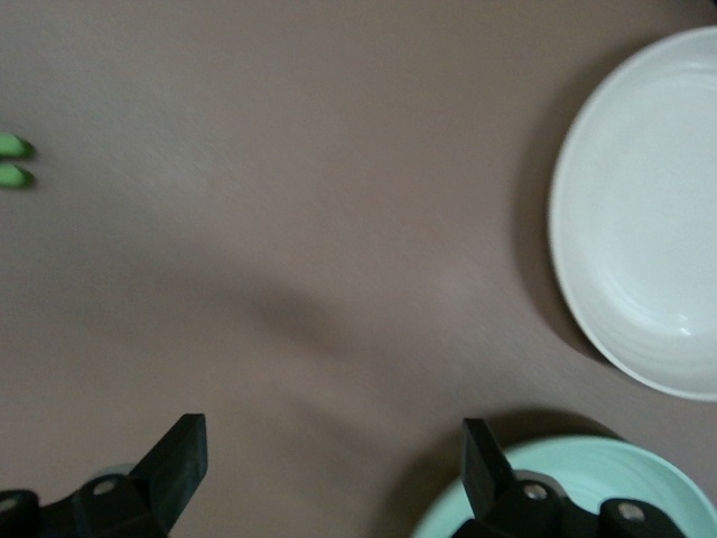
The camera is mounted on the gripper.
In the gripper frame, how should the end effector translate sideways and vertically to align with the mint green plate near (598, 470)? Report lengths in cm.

14.9 cm to the right; 6.0 cm down.

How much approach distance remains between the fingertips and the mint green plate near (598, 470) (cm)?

About 8.3 cm.

